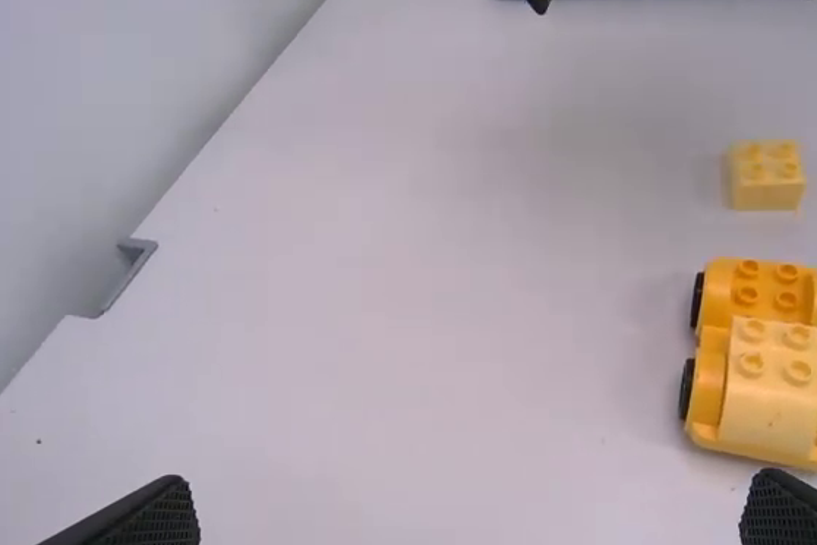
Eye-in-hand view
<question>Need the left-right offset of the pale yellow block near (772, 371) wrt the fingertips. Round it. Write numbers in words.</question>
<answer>Right eleven centimetres</answer>
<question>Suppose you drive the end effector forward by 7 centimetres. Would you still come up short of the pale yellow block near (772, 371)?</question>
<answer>Yep</answer>
